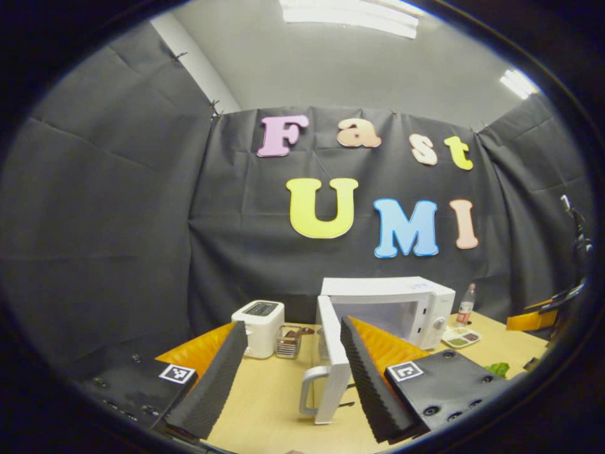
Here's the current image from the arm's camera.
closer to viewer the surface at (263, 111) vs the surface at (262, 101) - The surface at (263, 111)
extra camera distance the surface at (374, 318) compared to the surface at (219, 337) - 54.1 cm
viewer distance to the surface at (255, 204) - 96.3 cm
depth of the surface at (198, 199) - 95.4 cm
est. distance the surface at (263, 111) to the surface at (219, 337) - 144.4 cm
